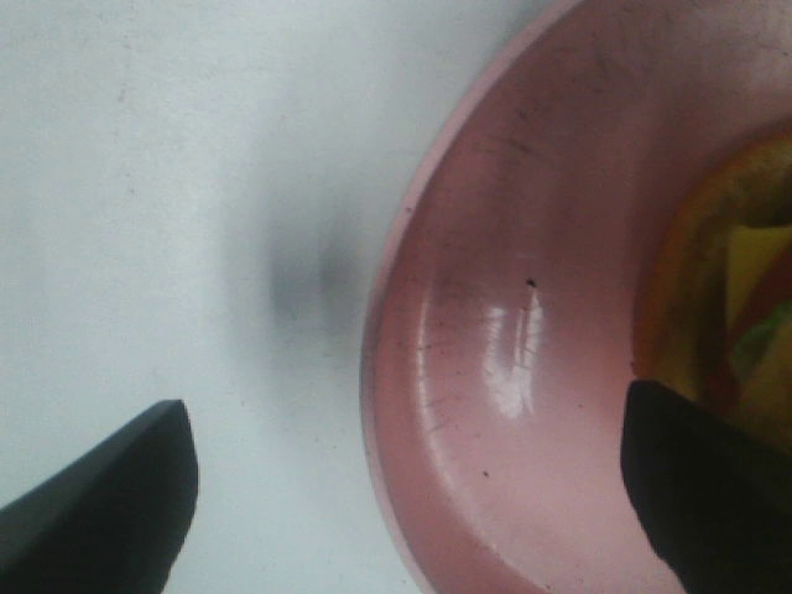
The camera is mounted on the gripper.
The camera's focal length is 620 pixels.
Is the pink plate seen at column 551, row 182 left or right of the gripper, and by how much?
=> Roughly 3.6 cm to the right.
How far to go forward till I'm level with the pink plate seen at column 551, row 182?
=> 3.9 cm ahead.
